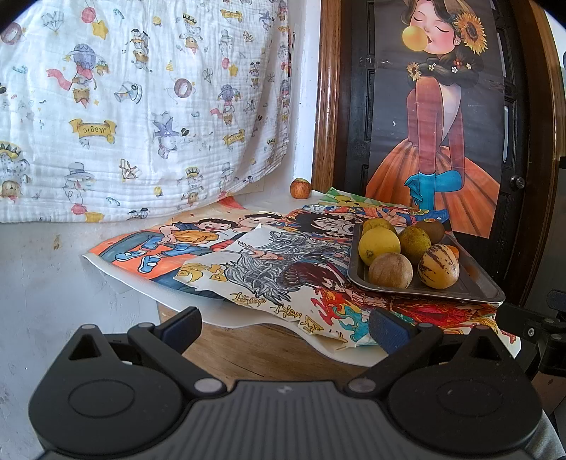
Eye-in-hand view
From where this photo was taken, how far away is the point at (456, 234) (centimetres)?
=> 92.9 cm
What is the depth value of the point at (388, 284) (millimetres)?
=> 254 mm
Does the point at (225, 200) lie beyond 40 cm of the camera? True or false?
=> True
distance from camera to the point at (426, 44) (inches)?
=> 28.6 in
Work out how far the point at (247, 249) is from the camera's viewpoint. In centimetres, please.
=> 35.5 cm
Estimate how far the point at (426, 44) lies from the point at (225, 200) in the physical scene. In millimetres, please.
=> 1041 mm
